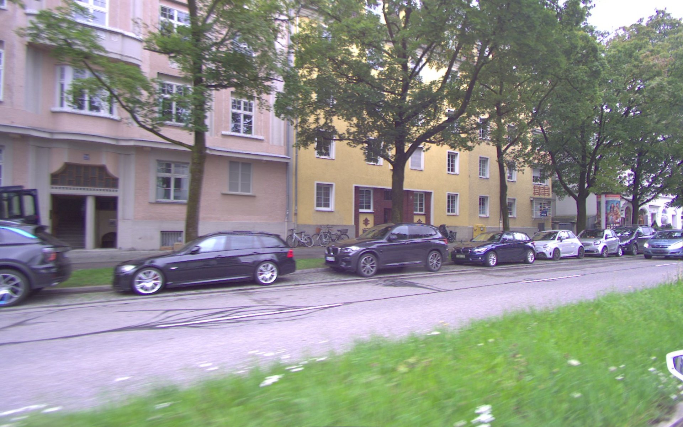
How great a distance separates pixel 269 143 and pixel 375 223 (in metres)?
8.56

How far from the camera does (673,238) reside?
1785 cm

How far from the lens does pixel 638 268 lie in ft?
40.6

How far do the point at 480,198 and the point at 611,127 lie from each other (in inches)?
458

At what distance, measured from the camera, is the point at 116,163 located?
1612 centimetres

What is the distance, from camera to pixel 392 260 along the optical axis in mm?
11323

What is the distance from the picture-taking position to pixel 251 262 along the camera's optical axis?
9.26 meters

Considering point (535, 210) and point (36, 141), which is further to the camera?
point (535, 210)

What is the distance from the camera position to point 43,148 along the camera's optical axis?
1482 cm

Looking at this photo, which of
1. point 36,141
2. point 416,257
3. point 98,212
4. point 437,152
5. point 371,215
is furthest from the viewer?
point 437,152

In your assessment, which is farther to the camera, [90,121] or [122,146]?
[122,146]

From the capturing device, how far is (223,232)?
18239 millimetres

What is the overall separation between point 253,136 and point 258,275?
11614 millimetres

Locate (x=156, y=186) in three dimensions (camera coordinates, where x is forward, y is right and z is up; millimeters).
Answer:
(16979, -9079, 1366)

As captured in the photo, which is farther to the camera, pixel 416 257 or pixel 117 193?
pixel 117 193

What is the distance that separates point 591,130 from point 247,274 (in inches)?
819

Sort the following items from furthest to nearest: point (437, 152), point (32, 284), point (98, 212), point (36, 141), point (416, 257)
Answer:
point (437, 152), point (98, 212), point (36, 141), point (416, 257), point (32, 284)

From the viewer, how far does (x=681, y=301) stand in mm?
4909

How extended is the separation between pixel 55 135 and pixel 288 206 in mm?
10780

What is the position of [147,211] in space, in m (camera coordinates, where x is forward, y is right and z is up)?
(16.54, -9.29, 0.19)

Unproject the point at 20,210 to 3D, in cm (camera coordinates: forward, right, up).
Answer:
(1278, -1180, 20)

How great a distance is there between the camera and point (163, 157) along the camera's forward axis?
1692cm

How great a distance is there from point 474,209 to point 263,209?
1748 centimetres
